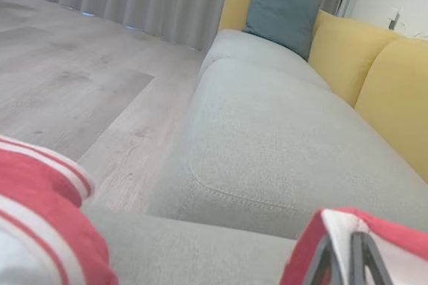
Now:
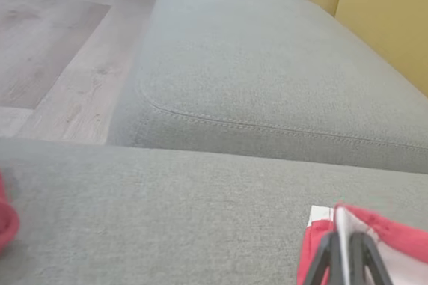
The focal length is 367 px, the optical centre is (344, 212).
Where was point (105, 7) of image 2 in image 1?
[149, 77]
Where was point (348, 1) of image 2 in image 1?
[368, 96]
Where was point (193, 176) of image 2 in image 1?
[239, 255]
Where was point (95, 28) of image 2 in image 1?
[137, 95]
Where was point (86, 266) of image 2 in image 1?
out of view
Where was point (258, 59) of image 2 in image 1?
[290, 148]
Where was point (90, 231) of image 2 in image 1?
out of view
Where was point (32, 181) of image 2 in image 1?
[114, 249]
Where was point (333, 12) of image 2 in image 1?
[353, 105]
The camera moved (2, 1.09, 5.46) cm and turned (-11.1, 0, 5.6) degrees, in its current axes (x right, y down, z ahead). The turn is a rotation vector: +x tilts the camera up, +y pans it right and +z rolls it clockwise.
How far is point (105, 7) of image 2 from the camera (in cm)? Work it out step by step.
Same point in image 1: (149, 77)
Lens distortion: too large to triangulate
Estimated depth ≈ 173.2 cm
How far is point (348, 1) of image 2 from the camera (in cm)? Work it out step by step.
Same point in image 1: (368, 96)
Lens distortion: small
With the camera's turn undone = (368, 96) rotated by (11.1, 0, -5.6) degrees = (354, 10)
Disparity in y = 10 − 1 = 9 px, too small to triangulate
Estimated depth ≈ 128.7 cm
